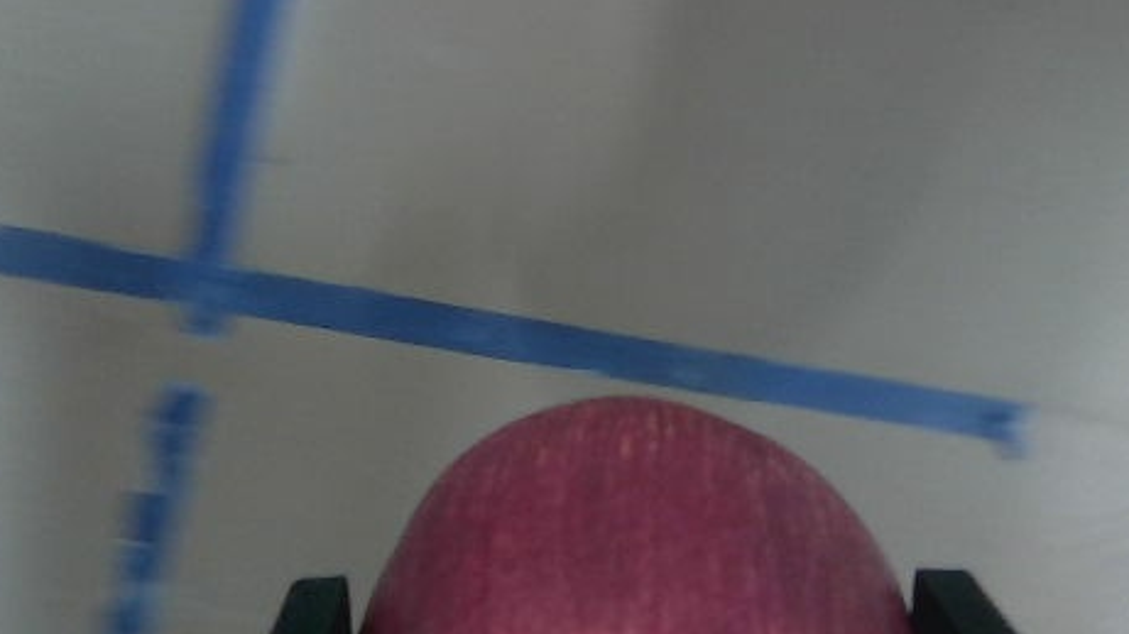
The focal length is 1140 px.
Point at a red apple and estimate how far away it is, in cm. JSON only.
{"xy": [633, 598], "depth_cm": 12.3}
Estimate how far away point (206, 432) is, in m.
0.237
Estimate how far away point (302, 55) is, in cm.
22.0
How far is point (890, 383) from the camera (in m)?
0.258
